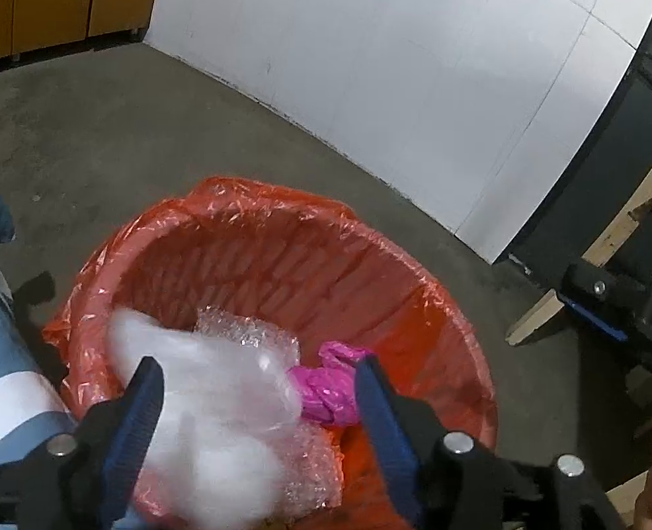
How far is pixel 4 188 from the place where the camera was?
2.673 ft

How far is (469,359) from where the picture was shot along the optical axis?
0.304 meters

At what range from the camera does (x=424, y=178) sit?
4.710 ft

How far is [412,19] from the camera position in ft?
3.836

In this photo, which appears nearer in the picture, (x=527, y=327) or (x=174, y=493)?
(x=174, y=493)

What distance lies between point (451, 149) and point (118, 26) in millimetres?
1608

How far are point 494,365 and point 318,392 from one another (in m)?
0.922

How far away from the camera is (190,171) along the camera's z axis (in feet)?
3.758

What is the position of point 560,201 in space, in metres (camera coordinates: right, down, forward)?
(0.864, -0.226, 1.292)

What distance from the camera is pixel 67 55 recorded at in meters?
1.403

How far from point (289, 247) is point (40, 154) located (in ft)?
3.418

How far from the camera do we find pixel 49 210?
83.6 centimetres

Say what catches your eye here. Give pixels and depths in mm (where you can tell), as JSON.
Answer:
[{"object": "white plastic bag", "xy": [211, 430]}, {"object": "crumpled pink bag", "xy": [330, 390], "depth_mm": 331}, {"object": "orange-lined trash bin", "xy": [264, 195], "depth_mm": 320}]

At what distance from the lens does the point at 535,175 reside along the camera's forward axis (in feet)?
4.006

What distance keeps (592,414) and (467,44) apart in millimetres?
1287

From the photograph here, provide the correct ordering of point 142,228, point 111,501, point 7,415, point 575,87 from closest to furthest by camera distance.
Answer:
point 111,501
point 7,415
point 142,228
point 575,87

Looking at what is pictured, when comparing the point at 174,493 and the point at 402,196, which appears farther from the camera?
the point at 402,196

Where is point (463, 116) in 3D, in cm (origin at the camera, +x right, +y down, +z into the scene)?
(47.9, -49.2, 125.6)
